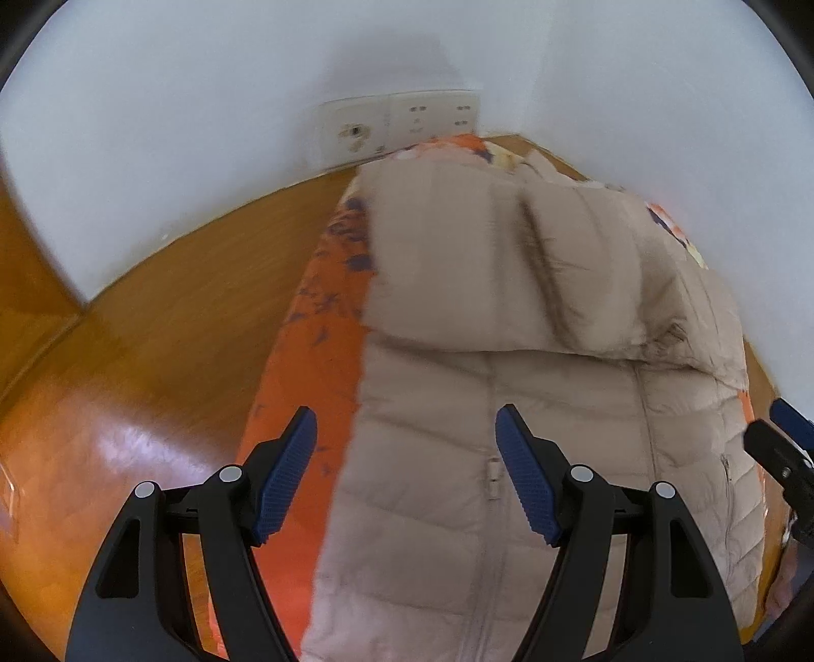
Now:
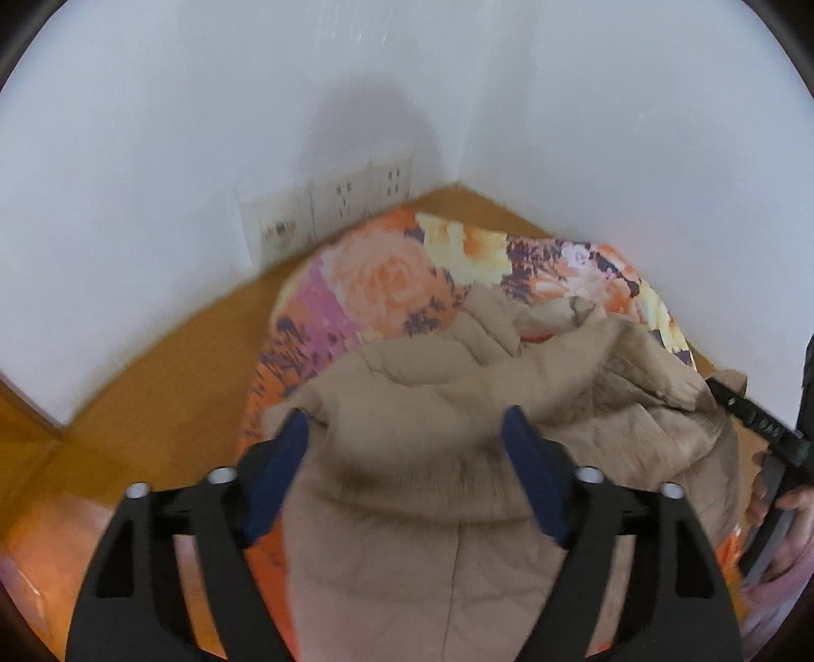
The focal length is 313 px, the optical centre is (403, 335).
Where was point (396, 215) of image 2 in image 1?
[466, 137]
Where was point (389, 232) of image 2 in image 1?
[460, 148]
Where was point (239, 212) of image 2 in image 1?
[318, 106]
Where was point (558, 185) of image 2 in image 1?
[615, 141]
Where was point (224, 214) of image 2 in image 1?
[304, 105]
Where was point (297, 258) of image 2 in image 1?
[367, 163]
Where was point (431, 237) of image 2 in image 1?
[499, 160]
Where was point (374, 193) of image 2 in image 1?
[443, 122]
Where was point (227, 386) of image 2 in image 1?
[281, 253]
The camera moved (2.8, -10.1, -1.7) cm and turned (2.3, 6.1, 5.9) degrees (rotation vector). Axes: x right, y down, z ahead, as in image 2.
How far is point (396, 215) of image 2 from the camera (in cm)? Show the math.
Same point in image 1: (466, 137)
Lens distortion: too large to triangulate
Depth: about 38.4 cm
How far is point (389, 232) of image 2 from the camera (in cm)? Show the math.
Same point in image 1: (460, 148)
Lens distortion: too large to triangulate
Depth: about 36.3 cm
